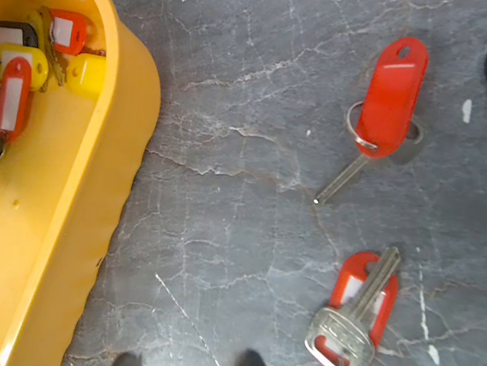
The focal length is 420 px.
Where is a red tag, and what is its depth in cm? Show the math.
Pixel: (396, 81)
Edge pixels: (373, 158), (409, 37)
Span in pixels = sqrt((409 - 373)^2 + (158 - 37)^2) = 126 px
Real span: about 5.0 cm
Depth = focal length * real span / span in pixels = 420 * 5.0 / 126 = 16.7 cm
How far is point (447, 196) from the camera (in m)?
0.167
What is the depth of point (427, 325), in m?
0.163
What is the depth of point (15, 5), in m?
0.257
